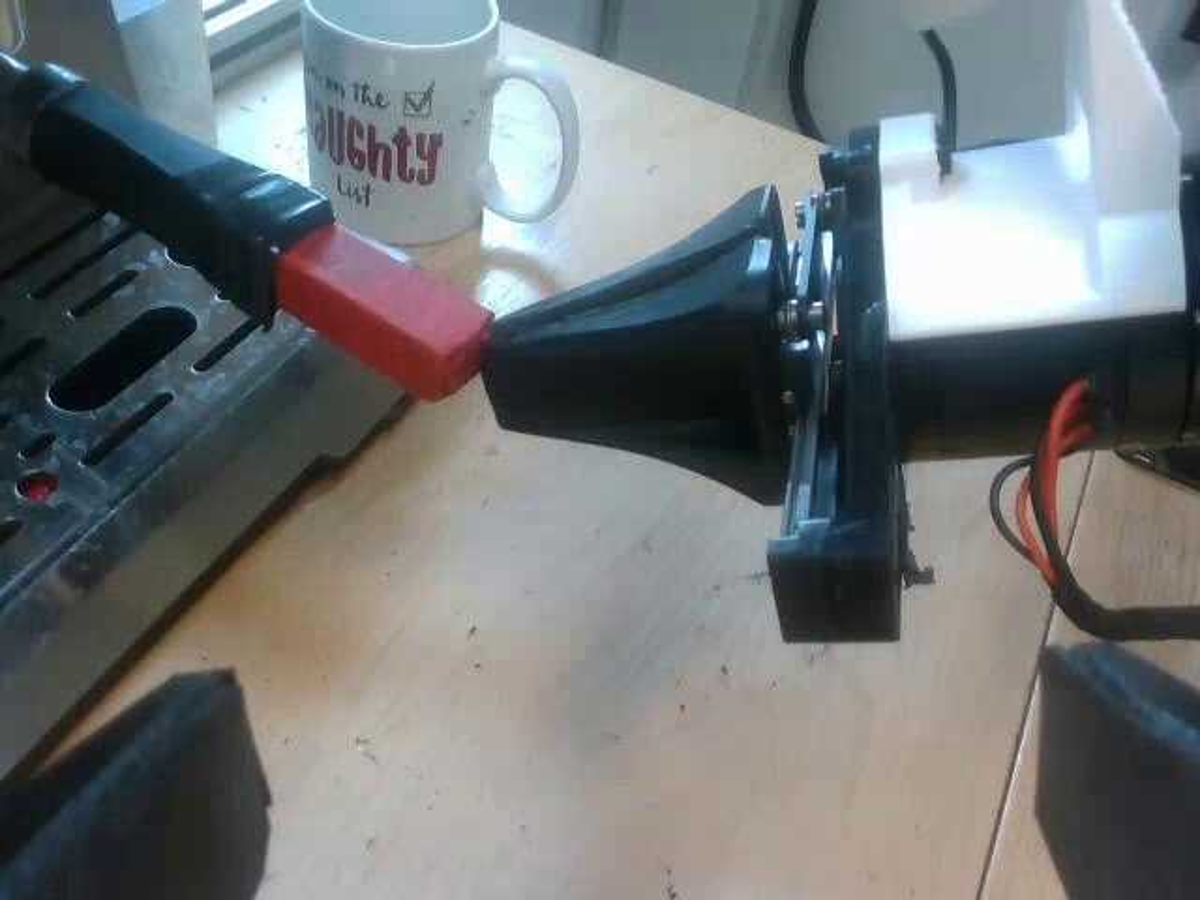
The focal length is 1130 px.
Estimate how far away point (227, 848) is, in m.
0.110
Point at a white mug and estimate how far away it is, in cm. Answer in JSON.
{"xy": [405, 75], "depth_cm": 45.5}
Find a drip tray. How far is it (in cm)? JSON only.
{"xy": [160, 417], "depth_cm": 34.4}
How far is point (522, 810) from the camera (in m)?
0.334
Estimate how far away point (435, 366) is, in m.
0.241
